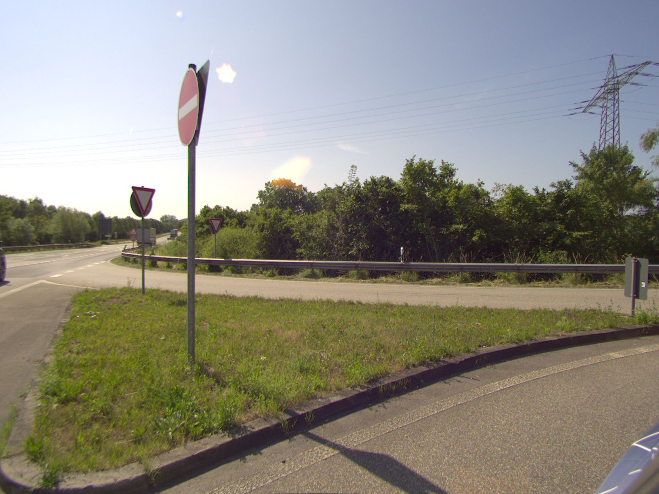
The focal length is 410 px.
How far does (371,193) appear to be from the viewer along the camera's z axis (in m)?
23.7

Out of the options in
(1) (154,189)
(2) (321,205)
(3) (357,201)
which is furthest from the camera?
(2) (321,205)

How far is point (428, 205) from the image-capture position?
21869 millimetres

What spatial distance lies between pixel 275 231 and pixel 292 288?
45.6ft

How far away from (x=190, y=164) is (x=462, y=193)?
2027 centimetres

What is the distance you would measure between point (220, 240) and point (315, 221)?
12848 mm

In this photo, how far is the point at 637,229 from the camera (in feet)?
84.3

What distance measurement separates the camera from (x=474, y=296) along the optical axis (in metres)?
11.9

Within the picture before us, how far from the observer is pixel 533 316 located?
24.8 feet

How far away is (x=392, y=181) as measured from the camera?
2259cm

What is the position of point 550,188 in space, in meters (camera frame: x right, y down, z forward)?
(13.47, -3.43, 25.40)

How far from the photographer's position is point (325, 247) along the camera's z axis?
80.6ft

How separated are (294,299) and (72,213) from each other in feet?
257

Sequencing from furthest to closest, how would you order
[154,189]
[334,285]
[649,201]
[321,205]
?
1. [649,201]
2. [321,205]
3. [334,285]
4. [154,189]

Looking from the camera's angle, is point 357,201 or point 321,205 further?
point 321,205

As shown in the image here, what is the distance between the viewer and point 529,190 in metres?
22.8

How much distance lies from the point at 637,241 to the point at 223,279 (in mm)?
24360

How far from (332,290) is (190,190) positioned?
30.1 ft

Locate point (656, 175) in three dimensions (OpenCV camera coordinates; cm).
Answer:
(2436, -513, 3117)

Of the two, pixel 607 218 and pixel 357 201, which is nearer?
pixel 357 201

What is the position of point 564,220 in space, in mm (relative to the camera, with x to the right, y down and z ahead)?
(14085, -1520, 25011)

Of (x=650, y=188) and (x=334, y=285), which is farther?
(x=650, y=188)

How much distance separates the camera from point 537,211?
23428 mm
